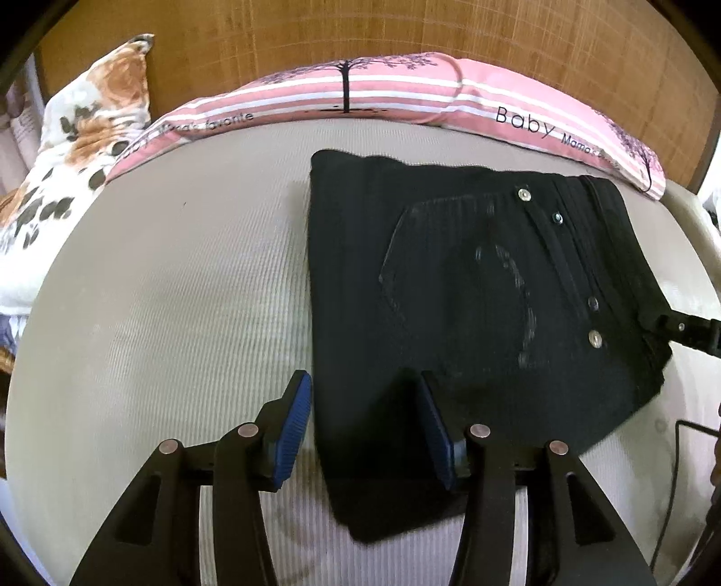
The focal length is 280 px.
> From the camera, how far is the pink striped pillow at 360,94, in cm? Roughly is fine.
26 cm.
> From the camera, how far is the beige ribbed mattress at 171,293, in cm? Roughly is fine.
17 cm.
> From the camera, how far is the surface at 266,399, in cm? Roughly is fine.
13 cm.
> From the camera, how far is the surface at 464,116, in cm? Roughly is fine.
27 cm.
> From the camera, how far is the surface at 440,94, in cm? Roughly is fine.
26 cm.
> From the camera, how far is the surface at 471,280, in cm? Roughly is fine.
15 cm.
